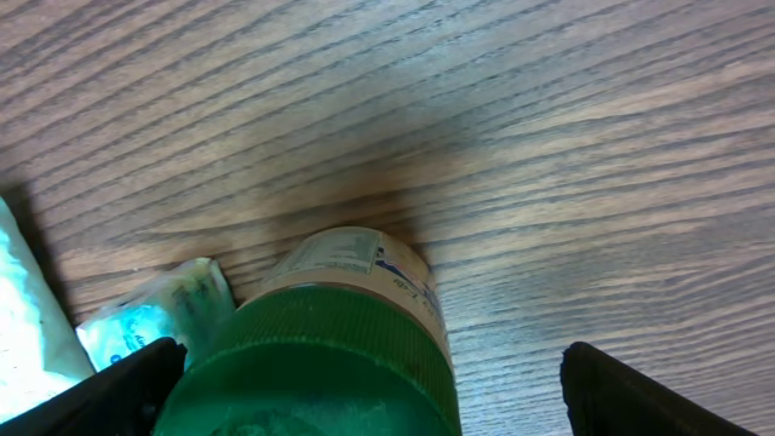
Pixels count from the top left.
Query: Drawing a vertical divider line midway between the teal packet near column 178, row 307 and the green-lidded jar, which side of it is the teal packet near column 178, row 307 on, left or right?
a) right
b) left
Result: b
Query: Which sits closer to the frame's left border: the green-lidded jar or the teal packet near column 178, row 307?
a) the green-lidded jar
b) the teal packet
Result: b
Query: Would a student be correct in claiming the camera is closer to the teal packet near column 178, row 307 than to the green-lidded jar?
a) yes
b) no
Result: b
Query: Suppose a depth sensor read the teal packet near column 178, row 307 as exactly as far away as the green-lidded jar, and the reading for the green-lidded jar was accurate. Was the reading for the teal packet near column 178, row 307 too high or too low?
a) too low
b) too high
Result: a
